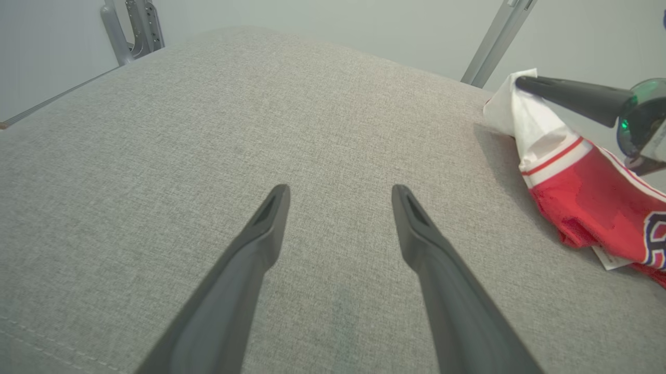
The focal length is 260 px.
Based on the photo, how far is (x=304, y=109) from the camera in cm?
25.5

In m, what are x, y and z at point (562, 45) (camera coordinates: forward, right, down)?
(0.600, 0.568, -0.330)

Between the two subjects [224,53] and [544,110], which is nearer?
[544,110]

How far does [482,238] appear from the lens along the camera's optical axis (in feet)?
0.616

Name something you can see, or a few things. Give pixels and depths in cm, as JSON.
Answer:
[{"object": "metal frame post", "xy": [137, 26], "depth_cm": 77.8}]

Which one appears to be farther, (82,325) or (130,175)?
(130,175)

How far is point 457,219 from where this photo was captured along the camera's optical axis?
19.5cm

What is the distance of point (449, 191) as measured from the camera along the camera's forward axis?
0.696 feet

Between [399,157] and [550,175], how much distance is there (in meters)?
0.122

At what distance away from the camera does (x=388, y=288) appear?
0.157m

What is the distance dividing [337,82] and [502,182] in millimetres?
206

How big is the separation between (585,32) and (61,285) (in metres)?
0.965

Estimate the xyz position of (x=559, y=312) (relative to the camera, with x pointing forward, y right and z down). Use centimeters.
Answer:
(16.3, 15.2, 9.0)

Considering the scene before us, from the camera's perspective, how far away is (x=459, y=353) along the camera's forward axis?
55 mm

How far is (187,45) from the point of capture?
1.094 ft

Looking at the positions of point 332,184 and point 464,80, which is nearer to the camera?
point 332,184

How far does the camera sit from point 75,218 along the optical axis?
0.153 m

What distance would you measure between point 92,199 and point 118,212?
0.023 metres
